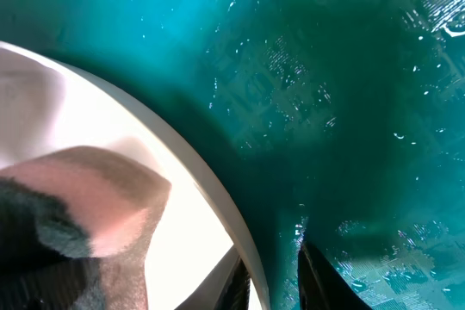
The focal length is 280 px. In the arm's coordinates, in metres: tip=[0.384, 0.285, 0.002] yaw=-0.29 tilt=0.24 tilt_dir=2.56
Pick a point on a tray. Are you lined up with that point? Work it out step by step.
Tray: pixel (186, 237)
Where the gripper would land: (275, 247)
Gap right in the image ~ -0.033 m
Gap up in the image ~ -0.001 m
Image right, in the arm's axes = (cos(yaw), sin(yaw)) = (cos(-0.29), sin(-0.29)) = (0.958, -0.286)
Image up, in the arm's axes = (-sin(yaw), cos(yaw)) = (0.286, 0.958)
Move = gap right * image right + gap up * image up = -0.033 * (0.958, -0.286) + (-0.001) * (0.286, 0.958) = (-0.032, 0.008) m
Goal = tip + move = (0.384, 0.285) + (-0.032, 0.008) = (0.352, 0.293) m
Distance to move = sqrt((-0.032)**2 + 0.008**2) = 0.033 m
Lined up (within 0.02 m)? 0.033 >= 0.02, so no
